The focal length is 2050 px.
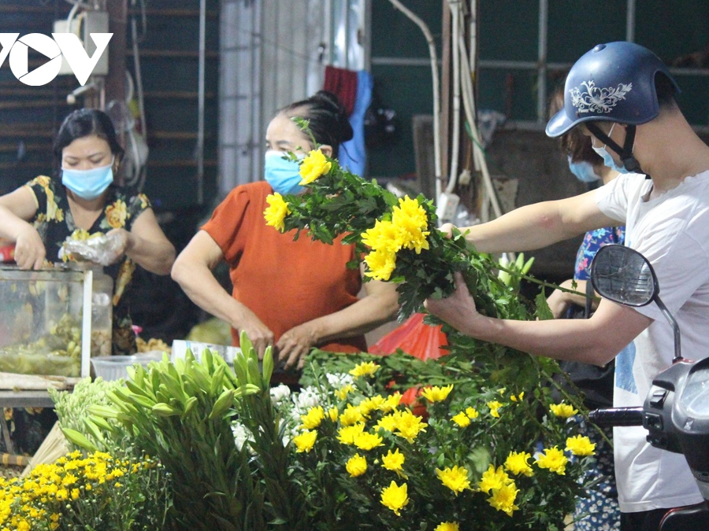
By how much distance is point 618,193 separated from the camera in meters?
4.26

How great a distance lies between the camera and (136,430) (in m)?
4.24

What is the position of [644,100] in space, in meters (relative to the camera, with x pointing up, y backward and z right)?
(0.29, -3.64, 0.51)

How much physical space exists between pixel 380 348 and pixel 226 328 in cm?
67

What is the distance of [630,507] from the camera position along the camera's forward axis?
4009 mm

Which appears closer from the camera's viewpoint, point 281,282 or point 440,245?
point 440,245

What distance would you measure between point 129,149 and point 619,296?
4.61 metres

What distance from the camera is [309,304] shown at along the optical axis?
243 inches

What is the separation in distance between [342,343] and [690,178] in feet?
8.65

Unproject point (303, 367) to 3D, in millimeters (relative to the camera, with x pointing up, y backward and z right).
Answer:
(-291, -5836, -144)

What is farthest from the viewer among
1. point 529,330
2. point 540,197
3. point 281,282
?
point 540,197

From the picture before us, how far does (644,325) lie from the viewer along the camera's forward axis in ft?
11.7

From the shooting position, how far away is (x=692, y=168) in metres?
3.69

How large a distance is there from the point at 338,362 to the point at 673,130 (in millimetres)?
1672

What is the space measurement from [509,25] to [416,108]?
782 mm

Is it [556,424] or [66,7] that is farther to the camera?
[66,7]

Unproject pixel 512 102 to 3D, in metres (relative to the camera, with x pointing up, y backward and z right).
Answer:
(0.90, -11.36, 0.87)

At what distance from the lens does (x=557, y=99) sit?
19.1 ft

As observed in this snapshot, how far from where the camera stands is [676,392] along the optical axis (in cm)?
262

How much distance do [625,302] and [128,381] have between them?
1568 mm

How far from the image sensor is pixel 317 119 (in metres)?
6.20

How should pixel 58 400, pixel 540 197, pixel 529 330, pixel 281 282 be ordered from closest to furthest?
pixel 529 330
pixel 58 400
pixel 281 282
pixel 540 197

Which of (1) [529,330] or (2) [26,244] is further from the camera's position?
(2) [26,244]
